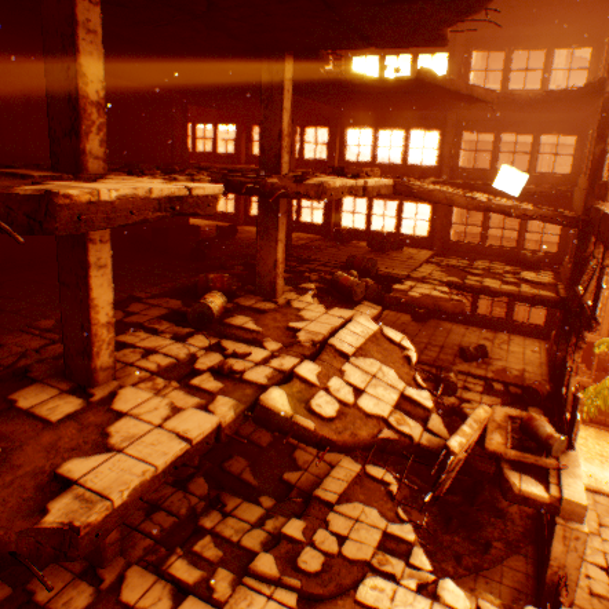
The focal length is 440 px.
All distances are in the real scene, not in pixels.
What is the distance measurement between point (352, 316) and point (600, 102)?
887 centimetres

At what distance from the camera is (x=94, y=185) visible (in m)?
4.03

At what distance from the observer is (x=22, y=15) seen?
25.4ft

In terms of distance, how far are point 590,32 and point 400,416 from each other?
15559mm

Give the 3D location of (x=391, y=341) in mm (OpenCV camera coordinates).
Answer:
(1896, 732, 9508)

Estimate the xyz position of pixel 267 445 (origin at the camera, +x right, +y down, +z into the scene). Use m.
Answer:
(-0.86, 3.37, 11.28)

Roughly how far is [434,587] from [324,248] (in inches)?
482

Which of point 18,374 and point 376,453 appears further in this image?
point 376,453

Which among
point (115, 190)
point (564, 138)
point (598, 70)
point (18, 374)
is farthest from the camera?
point (564, 138)

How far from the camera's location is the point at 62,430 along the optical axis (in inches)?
227

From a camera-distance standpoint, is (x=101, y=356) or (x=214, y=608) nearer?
(x=101, y=356)

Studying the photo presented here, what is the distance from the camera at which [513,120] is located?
1572cm

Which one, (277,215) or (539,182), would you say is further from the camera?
(539,182)

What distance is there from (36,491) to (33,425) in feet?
4.02

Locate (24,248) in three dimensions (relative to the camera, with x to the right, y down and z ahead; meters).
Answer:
(-8.06, -1.69, 13.06)

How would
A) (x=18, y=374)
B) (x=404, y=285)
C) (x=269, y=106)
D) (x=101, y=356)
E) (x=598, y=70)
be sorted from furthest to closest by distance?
1. (x=598, y=70)
2. (x=404, y=285)
3. (x=269, y=106)
4. (x=18, y=374)
5. (x=101, y=356)

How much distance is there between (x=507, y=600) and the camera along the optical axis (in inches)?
415

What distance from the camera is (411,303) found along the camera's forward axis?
1208cm

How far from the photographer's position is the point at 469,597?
749cm

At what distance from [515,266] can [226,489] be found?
13.4 metres

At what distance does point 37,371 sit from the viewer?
698 centimetres

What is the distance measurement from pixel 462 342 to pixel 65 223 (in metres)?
15.7

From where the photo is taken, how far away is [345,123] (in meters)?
18.8
